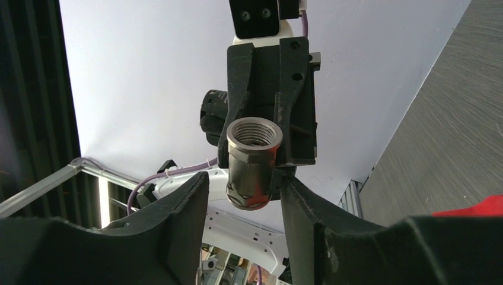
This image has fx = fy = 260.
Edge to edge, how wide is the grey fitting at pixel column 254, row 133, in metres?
Approximately 0.022 m.
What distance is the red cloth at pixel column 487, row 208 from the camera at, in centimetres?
24.6 cm.
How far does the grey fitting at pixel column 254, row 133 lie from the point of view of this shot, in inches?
Close to 4.9 in.
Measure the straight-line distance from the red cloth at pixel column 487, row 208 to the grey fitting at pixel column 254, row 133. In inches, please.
Straight line: 10.5 in.
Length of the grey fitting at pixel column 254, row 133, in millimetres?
49 mm end to end.
